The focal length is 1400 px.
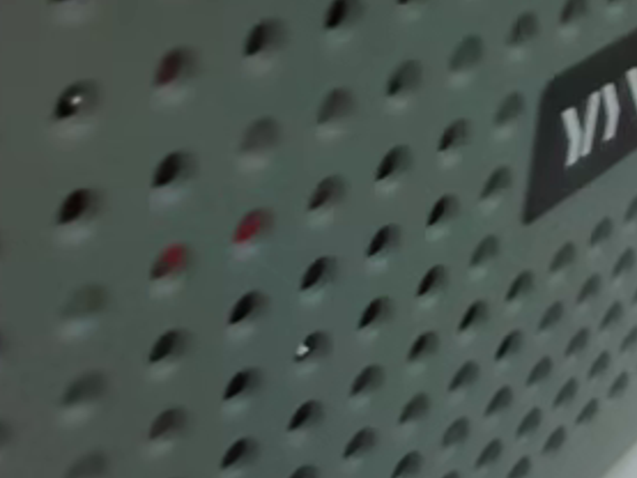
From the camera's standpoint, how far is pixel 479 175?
16.7 cm

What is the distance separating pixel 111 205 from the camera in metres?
0.12

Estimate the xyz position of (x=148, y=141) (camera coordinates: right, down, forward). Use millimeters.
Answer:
(-15, -8, 124)

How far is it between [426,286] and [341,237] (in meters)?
0.02

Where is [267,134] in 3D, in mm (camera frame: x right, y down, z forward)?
(-5, -10, 135)

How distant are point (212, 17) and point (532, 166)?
65 millimetres

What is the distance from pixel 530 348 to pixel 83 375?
0.09 metres

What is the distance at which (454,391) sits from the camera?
191 mm

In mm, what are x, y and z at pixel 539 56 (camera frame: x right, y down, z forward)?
(26, -22, 164)

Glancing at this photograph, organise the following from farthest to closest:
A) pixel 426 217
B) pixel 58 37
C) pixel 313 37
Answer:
pixel 426 217 → pixel 313 37 → pixel 58 37

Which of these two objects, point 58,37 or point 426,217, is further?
point 426,217

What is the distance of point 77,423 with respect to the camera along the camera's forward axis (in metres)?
0.14

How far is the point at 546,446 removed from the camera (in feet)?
0.75

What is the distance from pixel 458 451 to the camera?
19.7cm

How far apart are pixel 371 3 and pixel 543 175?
0.166 feet

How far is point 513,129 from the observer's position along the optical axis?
0.17 metres

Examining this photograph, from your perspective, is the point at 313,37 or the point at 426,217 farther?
the point at 426,217

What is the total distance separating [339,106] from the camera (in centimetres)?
14.1

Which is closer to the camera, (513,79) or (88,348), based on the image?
(88,348)

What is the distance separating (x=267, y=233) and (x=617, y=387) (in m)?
0.12

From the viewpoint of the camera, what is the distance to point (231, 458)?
0.518ft

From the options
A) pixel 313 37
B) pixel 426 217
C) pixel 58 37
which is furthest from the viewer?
pixel 426 217

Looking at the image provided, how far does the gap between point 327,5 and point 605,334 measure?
10.8cm
